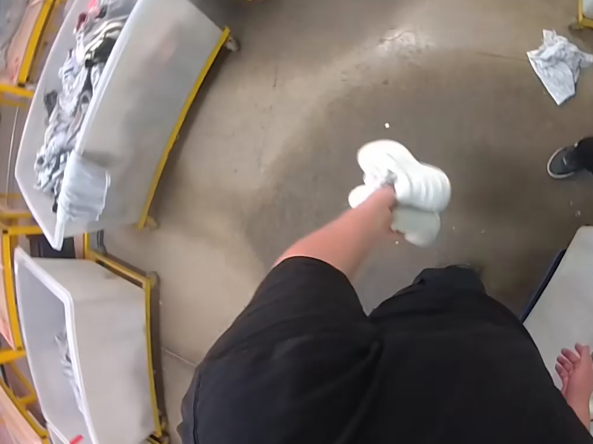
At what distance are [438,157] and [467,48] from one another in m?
0.566

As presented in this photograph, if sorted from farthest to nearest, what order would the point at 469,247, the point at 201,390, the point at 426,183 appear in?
the point at 469,247 > the point at 426,183 > the point at 201,390

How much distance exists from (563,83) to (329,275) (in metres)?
1.485

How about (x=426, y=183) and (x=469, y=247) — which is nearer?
(x=426, y=183)

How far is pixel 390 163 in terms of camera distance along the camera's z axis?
2.548 feet

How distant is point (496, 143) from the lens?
4.377 feet

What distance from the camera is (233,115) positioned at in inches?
73.86

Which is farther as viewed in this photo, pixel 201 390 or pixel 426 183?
pixel 426 183

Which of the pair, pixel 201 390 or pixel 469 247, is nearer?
pixel 201 390

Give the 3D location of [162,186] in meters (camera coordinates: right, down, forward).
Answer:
(-0.832, -0.200, 2.087)

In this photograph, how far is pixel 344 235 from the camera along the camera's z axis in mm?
568

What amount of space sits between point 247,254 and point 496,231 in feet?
4.020

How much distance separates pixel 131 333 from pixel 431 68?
235.8 centimetres

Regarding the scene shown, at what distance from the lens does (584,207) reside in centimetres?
117.2

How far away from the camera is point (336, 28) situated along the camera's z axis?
167.9cm

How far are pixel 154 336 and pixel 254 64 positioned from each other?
1.822 metres

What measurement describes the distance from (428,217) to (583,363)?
474 mm

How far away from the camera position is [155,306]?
2229 mm

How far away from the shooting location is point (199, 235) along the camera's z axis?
6.565 feet

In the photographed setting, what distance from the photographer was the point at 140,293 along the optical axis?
2.163 metres

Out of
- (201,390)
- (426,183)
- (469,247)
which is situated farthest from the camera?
(469,247)

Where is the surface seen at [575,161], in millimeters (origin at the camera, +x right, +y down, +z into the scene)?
(1144, -248, 1151)

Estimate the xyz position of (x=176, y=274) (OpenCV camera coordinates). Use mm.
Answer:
(-750, 322, 2122)
